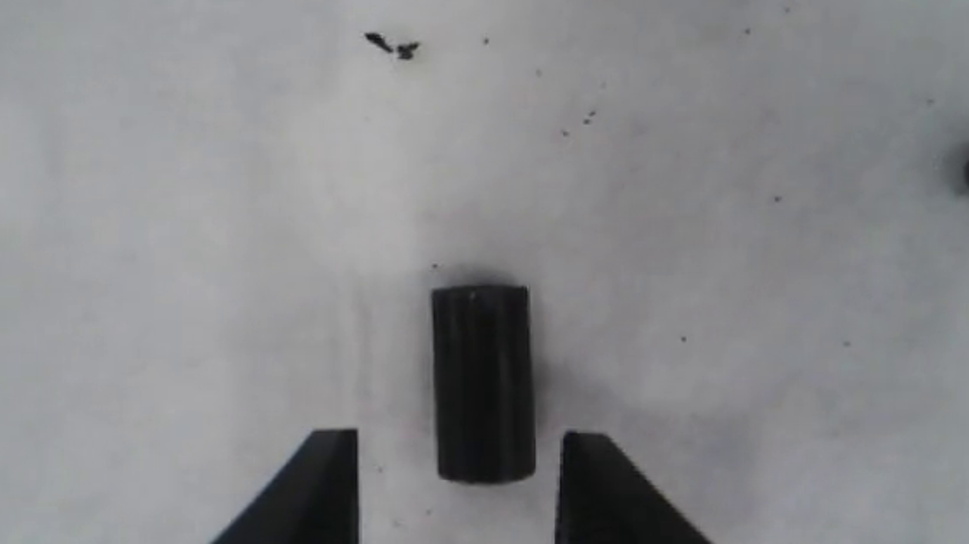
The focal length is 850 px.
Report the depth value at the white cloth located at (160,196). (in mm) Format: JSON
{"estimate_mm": 168}
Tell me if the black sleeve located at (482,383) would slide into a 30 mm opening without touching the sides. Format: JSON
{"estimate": true}
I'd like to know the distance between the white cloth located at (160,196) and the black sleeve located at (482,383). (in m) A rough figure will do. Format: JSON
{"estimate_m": 0.07}
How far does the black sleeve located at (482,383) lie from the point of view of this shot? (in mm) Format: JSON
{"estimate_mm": 145}
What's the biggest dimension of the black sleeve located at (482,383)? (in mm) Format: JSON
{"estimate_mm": 34}
